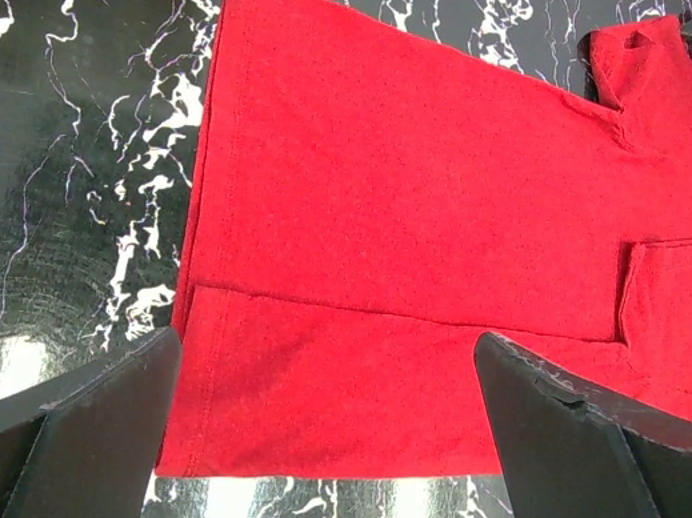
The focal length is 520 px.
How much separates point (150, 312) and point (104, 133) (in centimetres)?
12.4

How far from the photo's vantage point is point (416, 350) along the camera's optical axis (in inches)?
15.80

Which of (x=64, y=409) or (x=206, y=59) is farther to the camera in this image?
(x=206, y=59)

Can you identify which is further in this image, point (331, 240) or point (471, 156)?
point (471, 156)

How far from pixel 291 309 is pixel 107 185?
0.148 metres

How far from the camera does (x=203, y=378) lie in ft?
1.097

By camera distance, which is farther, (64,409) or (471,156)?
(471,156)

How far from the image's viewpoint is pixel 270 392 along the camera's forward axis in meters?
0.351

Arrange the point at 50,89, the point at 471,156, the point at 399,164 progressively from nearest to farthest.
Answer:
the point at 50,89 < the point at 399,164 < the point at 471,156

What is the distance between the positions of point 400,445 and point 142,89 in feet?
1.039

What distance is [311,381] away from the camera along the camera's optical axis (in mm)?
364

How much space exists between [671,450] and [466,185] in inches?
15.77

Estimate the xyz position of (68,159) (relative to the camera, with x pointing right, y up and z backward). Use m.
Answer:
(-0.180, 0.065, -0.333)

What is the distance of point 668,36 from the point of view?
0.603 m

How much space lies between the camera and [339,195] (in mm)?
403

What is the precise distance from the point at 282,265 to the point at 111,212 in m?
0.120

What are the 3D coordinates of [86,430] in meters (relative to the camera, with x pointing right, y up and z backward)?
(-0.047, -0.031, -0.091)

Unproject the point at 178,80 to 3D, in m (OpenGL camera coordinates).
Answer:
(-0.120, 0.128, -0.371)

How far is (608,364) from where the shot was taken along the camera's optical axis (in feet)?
1.547

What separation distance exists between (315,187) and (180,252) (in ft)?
0.366

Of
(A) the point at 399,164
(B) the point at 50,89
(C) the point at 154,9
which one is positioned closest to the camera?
(B) the point at 50,89

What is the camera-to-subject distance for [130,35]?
36.3 cm

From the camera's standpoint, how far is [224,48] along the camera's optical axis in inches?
15.25
